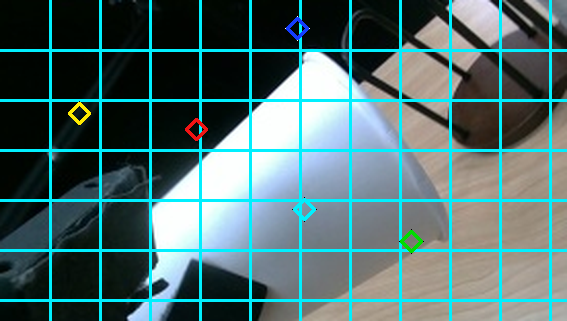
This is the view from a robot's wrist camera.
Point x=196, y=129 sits 138 cm from the camera.
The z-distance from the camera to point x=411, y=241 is 13 cm.
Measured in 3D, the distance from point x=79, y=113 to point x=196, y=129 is 32 cm.
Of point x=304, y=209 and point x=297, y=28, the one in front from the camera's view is point x=304, y=209.
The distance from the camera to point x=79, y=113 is 122 cm.
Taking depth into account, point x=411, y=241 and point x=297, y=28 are 144 cm apart.
